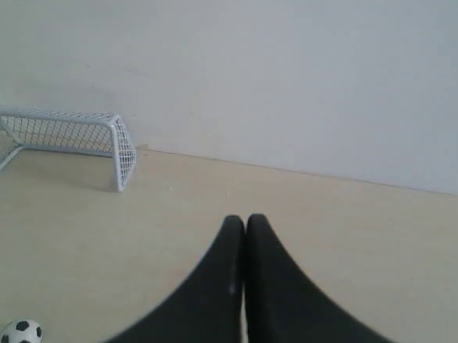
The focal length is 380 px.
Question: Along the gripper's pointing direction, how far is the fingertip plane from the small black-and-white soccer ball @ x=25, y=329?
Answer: 17.9 centimeters

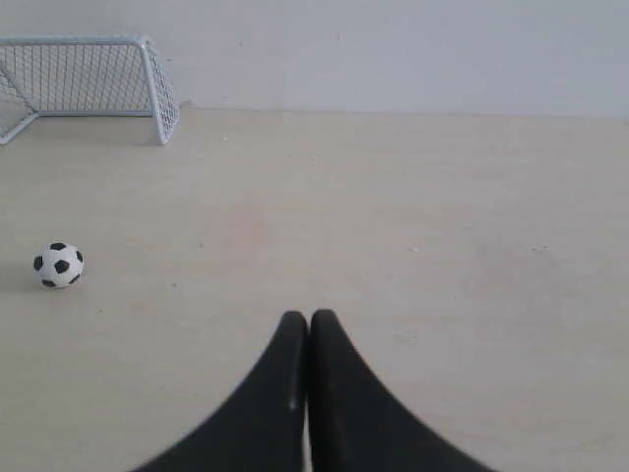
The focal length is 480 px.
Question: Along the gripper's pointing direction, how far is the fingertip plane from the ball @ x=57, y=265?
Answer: 23.2 centimeters

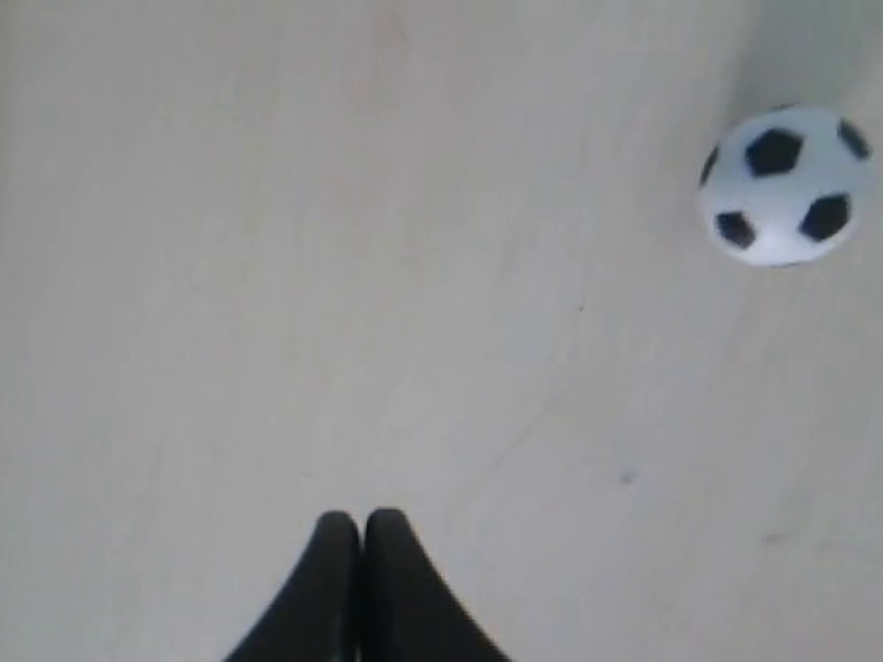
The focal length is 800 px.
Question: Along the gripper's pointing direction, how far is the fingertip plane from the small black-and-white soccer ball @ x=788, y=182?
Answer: 7.0 centimeters

